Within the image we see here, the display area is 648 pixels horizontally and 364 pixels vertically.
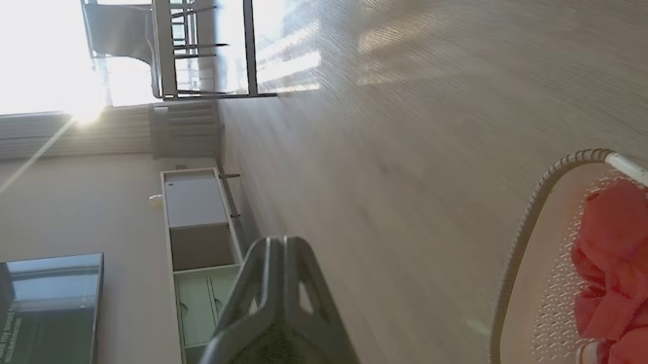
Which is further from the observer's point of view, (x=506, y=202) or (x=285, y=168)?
(x=285, y=168)

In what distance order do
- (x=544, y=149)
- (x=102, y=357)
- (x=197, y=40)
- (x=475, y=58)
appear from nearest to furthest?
(x=544, y=149)
(x=475, y=58)
(x=102, y=357)
(x=197, y=40)

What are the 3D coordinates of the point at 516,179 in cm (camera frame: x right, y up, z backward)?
(26.4, 0.4, -69.1)

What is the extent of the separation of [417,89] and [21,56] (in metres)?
3.79

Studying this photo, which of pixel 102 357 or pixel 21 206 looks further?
pixel 21 206

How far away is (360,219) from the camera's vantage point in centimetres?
124.4

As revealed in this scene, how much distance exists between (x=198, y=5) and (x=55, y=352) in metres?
2.39

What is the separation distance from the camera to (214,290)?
2.06m

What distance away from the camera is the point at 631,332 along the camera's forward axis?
0.45m

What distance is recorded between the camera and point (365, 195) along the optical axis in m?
1.19

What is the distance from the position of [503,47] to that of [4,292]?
9.708ft

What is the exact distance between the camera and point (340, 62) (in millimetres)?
1260

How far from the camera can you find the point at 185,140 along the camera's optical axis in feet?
12.00

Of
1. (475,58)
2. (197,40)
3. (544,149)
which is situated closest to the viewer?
(544,149)

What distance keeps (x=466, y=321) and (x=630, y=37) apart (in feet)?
1.69

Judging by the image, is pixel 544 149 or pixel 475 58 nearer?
pixel 544 149

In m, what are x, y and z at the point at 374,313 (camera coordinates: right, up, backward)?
(0.123, -0.330, -1.224)

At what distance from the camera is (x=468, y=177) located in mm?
797

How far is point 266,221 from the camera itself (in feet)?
7.63

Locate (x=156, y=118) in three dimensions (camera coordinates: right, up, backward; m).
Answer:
(-1.281, 0.486, -3.542)

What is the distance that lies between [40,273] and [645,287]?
10.130 ft

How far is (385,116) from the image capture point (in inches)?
41.05

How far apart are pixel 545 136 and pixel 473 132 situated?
149mm
